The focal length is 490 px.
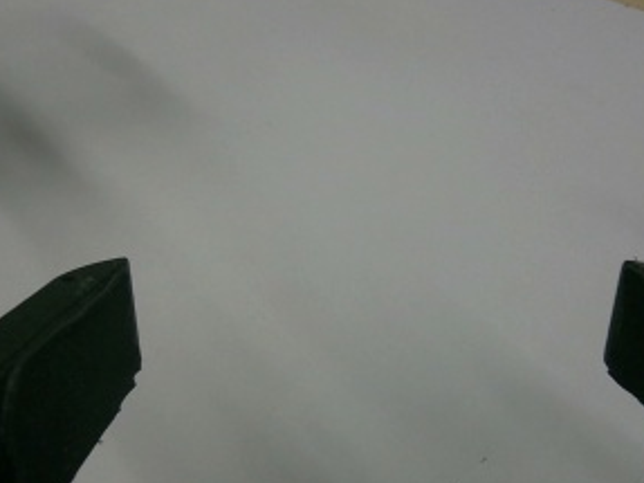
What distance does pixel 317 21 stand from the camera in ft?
1.171

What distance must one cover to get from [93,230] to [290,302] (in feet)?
0.332

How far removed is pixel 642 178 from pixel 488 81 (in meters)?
0.108

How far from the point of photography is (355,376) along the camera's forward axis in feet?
0.593

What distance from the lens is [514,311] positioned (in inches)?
7.81

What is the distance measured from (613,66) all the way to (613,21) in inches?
2.67

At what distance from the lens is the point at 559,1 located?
0.381m

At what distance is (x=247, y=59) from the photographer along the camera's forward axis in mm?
323

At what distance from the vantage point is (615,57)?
0.327 metres

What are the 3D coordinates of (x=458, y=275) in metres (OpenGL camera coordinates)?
(0.059, -0.015, -0.210)

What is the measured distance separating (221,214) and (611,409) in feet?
0.587

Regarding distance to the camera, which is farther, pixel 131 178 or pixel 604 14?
pixel 604 14

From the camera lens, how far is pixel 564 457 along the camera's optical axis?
0.530ft

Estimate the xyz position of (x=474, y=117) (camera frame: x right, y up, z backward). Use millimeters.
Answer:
(89, 72, -282)

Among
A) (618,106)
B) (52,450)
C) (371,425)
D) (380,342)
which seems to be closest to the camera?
(52,450)

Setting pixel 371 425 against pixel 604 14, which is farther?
pixel 604 14

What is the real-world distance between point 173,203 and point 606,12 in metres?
0.354

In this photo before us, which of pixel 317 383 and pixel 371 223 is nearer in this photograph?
pixel 317 383

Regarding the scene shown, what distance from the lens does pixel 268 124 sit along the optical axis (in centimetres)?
27.8

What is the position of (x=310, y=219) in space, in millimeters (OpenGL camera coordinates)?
(-5, 11, -231)

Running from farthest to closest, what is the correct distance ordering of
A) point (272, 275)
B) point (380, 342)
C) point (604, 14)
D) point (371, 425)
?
1. point (604, 14)
2. point (272, 275)
3. point (380, 342)
4. point (371, 425)

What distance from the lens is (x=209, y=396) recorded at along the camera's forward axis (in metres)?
0.176

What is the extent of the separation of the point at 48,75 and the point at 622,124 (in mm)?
351
